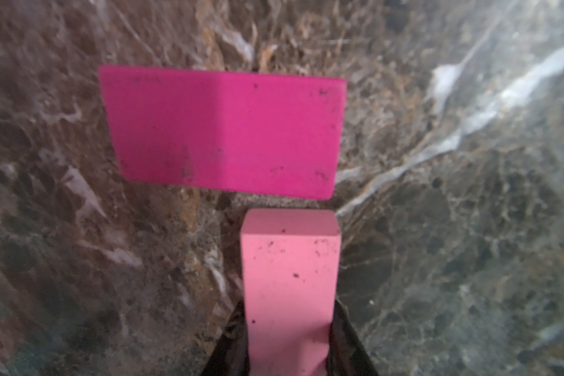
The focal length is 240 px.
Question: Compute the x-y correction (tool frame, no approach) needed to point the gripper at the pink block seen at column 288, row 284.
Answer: 0.0 inches left; 1.1 inches up.

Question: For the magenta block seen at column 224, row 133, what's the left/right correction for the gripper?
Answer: 0.6 inches left.

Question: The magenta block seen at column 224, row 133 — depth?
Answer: 2.4 inches.

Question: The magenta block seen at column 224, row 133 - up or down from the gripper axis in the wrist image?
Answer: Up.

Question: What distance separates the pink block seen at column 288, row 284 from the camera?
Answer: 2.9 inches.

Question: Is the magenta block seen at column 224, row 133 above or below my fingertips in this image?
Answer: Above.

